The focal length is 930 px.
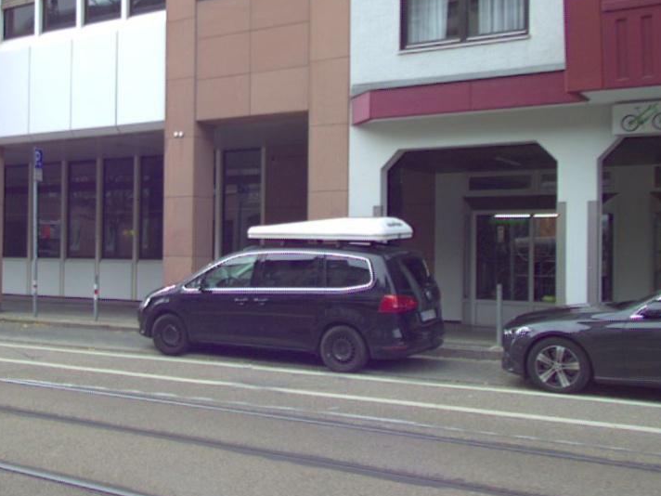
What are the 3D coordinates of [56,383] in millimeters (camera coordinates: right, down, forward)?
(-3117, 1523, 10279)

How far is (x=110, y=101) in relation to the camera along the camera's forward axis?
17947mm

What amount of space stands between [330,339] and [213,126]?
595 cm

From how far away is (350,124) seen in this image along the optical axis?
51.3ft

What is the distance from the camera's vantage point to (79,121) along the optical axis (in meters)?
18.3

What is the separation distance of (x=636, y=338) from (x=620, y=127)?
3.82 m

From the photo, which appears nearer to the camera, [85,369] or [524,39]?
[85,369]

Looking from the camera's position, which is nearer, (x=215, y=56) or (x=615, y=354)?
(x=615, y=354)

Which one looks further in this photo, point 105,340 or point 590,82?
point 105,340

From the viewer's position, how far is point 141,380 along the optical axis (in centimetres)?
1101

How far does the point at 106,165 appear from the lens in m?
23.2

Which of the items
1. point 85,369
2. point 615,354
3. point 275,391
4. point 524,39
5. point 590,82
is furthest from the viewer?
point 524,39

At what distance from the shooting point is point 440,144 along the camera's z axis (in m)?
15.1

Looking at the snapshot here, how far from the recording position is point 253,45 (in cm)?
1644

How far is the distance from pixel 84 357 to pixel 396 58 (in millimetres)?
6745

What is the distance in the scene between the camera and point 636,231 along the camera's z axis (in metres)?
17.8

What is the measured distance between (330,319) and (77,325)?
689cm

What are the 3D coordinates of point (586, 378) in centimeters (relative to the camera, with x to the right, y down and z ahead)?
(277, 143, 1143)

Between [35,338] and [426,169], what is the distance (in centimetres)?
835

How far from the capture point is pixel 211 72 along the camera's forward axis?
1681 cm

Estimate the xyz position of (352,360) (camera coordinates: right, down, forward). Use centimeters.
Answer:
(24, 146, 1283)

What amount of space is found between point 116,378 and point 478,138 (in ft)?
22.2

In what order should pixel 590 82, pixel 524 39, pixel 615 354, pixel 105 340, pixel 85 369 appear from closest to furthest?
pixel 615 354, pixel 85 369, pixel 590 82, pixel 524 39, pixel 105 340
